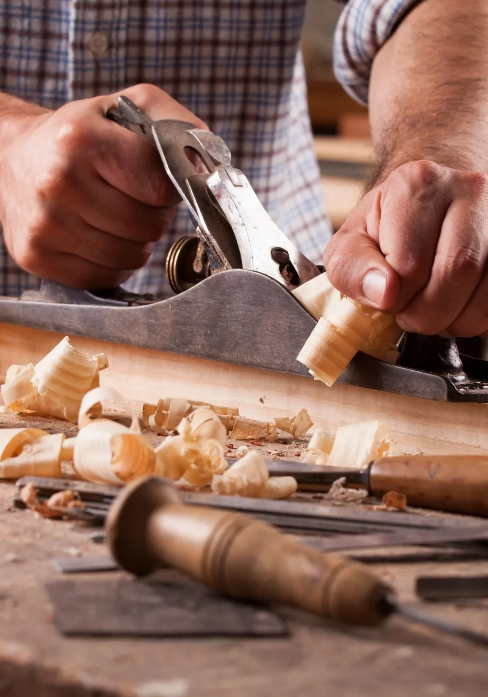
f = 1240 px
| distance camera to the wooden chisel handle at (237, 555) (centimeters) | 49 |
| depth reading for the spot at (449, 395) (centimeters) | 72 |
| further back: the spot at (434, 227) or the spot at (446, 543) | spot at (434, 227) |
| the spot at (375, 547) depth value (centimeters) | 56 |
| true distance the spot at (434, 227) to the wooden chisel handle at (237, 555) (centimeters) | 31 |
